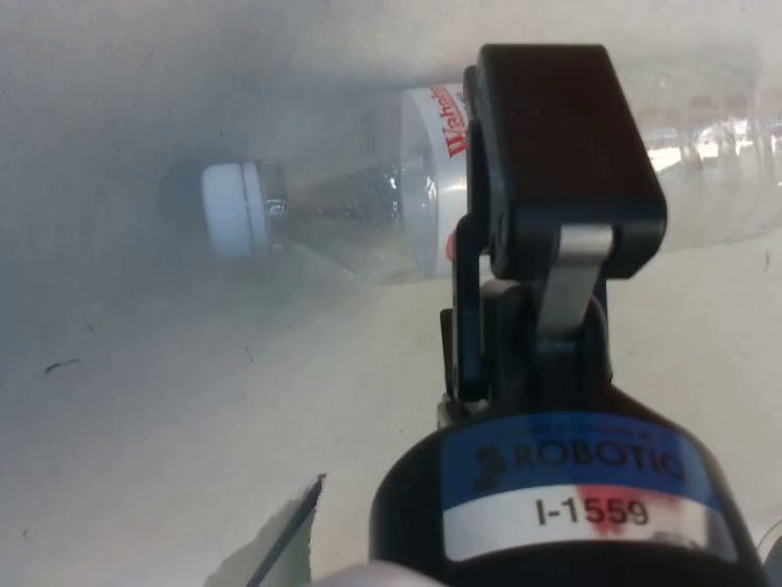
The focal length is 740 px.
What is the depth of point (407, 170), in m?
0.236
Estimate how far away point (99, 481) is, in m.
0.379
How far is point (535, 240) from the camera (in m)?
0.128
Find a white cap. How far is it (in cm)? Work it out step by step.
Pixel: (235, 208)
Edges: (226, 164), (243, 256)
Size in pixels = √((243 − 226)² + (256 − 164)²) = 94 px
Physical size ≈ 3.1 cm
Distance = focal length × physical size / size in pixels = 740 × 3.1 / 94 = 24.4 cm
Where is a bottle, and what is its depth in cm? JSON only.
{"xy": [373, 201], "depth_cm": 24.4}
